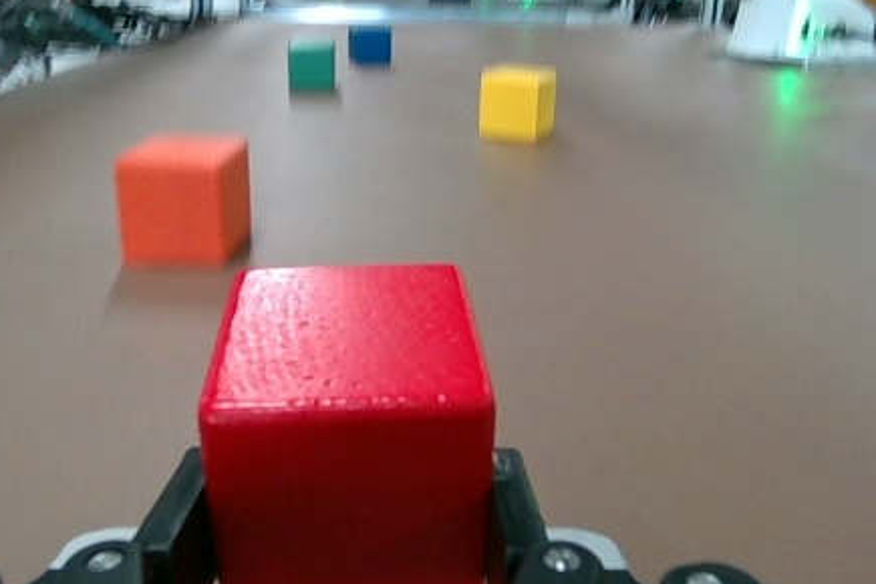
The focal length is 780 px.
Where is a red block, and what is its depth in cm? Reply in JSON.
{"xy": [347, 395], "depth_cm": 12.9}
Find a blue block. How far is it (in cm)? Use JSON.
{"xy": [369, 43], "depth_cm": 104.7}
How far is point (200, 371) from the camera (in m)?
0.27
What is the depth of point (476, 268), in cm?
36.4
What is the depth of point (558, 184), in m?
0.50
